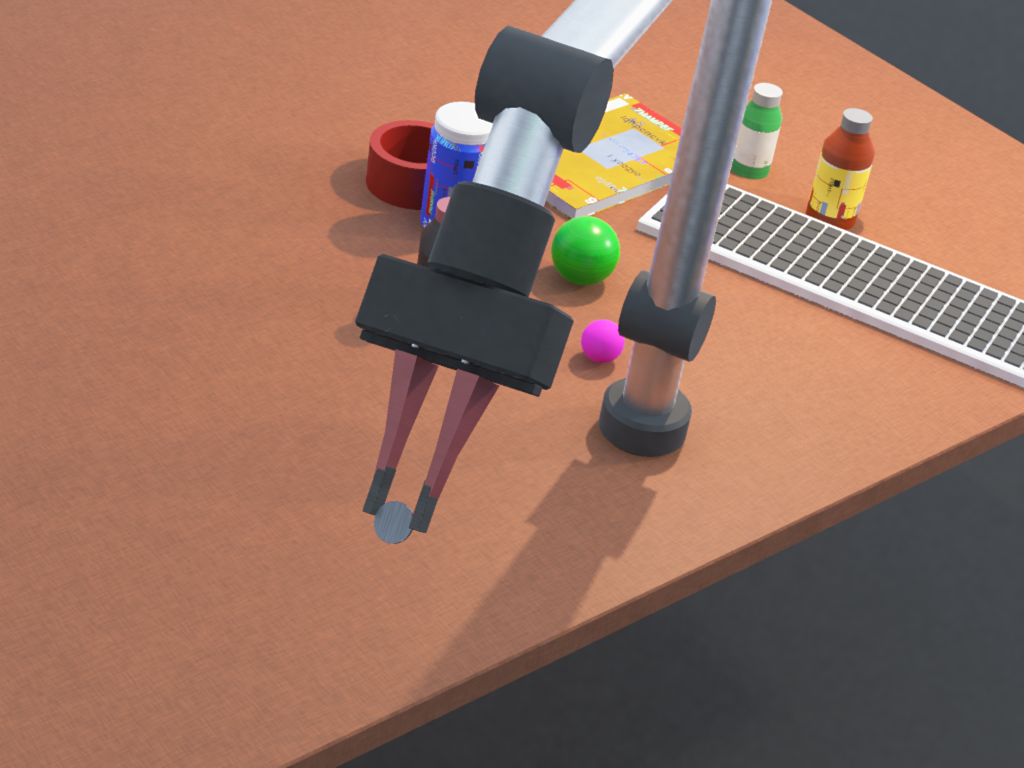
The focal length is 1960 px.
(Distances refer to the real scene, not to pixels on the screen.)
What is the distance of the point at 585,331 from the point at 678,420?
14.8 centimetres

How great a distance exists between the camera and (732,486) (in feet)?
5.528

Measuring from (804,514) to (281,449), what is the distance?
0.447 m

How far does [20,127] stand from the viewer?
2000 mm

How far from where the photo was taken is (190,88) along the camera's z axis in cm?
211.0

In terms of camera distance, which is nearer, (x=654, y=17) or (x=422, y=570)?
(x=654, y=17)

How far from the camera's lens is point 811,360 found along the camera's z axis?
1.854 meters

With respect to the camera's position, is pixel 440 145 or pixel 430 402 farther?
pixel 440 145

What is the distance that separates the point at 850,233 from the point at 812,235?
4.6cm

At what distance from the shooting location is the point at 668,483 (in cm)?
167.6

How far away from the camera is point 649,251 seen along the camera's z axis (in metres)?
1.970

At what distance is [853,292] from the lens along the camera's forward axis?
1927 mm

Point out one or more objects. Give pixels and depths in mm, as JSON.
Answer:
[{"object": "ball", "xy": [602, 341], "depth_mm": 1778}, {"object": "coin", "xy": [393, 522], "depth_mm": 1163}]

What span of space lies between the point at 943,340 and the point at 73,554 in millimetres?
860

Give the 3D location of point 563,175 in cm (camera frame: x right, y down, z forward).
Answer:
(5.4, -21.7, 203.6)

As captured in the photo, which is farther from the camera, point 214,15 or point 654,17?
point 214,15

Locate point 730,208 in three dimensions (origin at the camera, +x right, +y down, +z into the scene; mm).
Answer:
(226, -182, 2025)

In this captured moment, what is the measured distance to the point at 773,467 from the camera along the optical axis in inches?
67.47
